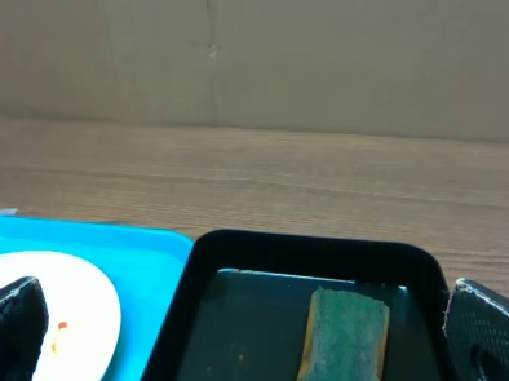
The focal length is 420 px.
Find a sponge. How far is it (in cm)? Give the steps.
Pixel: (346, 329)
Edge pixels: (307, 333), (385, 344)
Apparent size = √((385 − 307)² + (344 − 333)²) = 79 px
Physical size ≈ 4.9 cm
Depth = focal length × physical size / apparent size = 420 × 4.9 / 79 = 26.1 cm
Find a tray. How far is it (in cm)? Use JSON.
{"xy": [140, 256], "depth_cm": 38.0}
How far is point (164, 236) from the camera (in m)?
0.385
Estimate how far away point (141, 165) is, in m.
0.547
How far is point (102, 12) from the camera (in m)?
0.603
